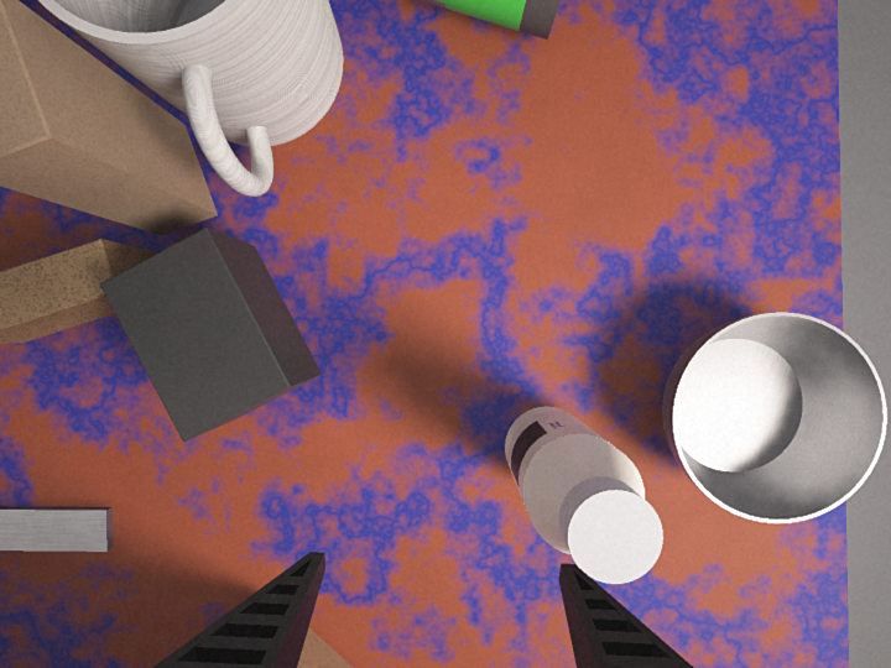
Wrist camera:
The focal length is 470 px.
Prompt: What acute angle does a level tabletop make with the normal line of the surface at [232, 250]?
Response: about 0°

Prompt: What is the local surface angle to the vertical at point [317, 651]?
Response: about 0°

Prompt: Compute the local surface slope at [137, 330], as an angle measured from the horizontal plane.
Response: about 0°

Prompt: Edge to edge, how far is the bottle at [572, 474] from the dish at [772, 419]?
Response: about 3.1cm

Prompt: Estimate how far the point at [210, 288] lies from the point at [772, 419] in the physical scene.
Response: about 28.8cm

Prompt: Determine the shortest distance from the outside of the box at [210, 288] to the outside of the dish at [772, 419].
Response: about 17.4cm

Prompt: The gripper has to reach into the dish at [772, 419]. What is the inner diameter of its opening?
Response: about 9.5cm

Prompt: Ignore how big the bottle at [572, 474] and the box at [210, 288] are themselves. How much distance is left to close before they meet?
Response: about 10.6cm

